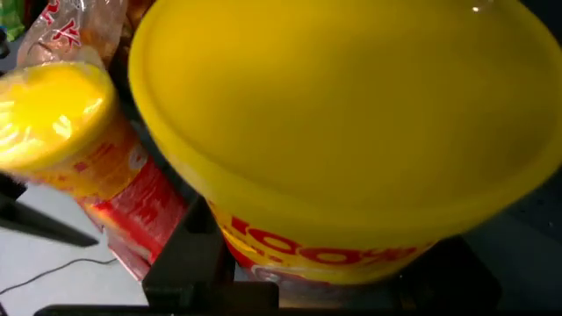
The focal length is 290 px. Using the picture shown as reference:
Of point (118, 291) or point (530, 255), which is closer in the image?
point (530, 255)

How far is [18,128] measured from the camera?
0.377 ft

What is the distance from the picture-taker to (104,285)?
46.12 inches

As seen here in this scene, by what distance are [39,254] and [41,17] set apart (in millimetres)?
1221

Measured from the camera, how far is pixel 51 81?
0.417 ft

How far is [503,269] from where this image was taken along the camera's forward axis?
0.29m

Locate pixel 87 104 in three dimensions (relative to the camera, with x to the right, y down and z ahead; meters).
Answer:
(-0.081, -0.024, 0.122)

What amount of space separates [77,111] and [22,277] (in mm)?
1517

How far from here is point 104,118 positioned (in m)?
0.12

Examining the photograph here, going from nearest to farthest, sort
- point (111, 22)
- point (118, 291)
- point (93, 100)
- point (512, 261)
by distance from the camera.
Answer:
point (93, 100) → point (512, 261) → point (111, 22) → point (118, 291)

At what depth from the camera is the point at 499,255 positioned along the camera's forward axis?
298 mm

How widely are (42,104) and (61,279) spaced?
145.2 cm

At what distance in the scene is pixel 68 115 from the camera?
0.12 meters

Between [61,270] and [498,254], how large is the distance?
1514mm

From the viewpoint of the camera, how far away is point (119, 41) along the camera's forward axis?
40.7cm

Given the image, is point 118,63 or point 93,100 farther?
point 118,63

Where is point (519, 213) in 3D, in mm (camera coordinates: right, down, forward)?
(258, 58, 312)

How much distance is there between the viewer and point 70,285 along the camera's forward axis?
119.0cm

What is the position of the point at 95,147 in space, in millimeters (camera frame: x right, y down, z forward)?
(-80, -5, 126)

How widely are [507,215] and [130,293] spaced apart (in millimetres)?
1265

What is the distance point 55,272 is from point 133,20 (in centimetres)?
129.2

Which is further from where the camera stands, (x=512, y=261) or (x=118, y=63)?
(x=118, y=63)

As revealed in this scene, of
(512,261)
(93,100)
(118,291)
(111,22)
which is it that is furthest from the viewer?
(118,291)
